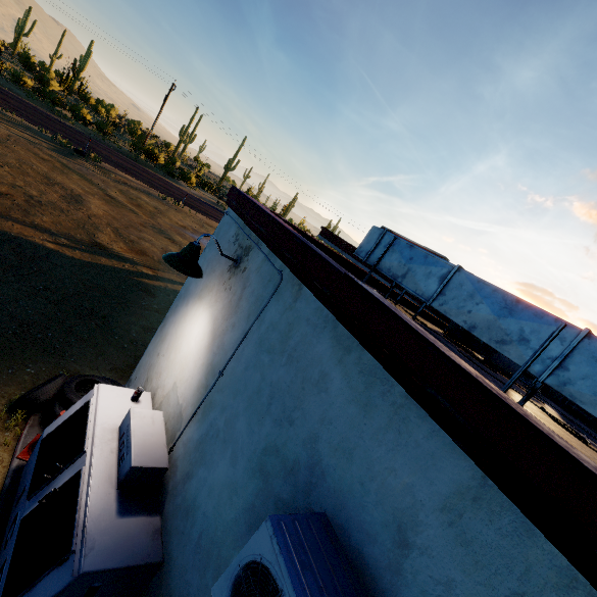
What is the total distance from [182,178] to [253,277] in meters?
37.4

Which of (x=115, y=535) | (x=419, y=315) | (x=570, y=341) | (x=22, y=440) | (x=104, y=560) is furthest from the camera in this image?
(x=419, y=315)

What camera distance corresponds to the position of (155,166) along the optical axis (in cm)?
3425

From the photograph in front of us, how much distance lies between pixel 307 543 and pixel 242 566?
322 mm

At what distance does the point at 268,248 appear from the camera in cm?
316

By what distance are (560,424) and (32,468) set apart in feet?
19.9

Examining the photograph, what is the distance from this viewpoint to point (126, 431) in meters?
3.30

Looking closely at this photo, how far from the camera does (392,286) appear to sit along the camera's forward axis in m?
3.74

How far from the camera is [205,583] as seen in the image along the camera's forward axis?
2245 mm

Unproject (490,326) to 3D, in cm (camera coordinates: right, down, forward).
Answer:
(143, 21, 242)

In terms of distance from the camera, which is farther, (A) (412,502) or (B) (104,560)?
(B) (104,560)

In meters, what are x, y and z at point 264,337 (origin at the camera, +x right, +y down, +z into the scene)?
(-0.29, 0.33, 2.77)

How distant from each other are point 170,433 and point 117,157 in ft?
99.7

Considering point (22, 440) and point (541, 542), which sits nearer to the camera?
point (541, 542)

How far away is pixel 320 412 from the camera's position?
2.02 meters

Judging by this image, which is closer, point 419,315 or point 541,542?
point 541,542

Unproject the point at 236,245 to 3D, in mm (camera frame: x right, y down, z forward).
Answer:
(-743, -633, 3909)

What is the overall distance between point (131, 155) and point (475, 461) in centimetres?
3769

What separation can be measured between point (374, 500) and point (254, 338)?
1.64 meters

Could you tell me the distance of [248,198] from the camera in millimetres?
3915

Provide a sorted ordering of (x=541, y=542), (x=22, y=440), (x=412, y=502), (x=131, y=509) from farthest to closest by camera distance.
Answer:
1. (x=22, y=440)
2. (x=131, y=509)
3. (x=412, y=502)
4. (x=541, y=542)

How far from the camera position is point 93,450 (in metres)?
3.13

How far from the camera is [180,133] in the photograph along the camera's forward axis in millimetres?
60286
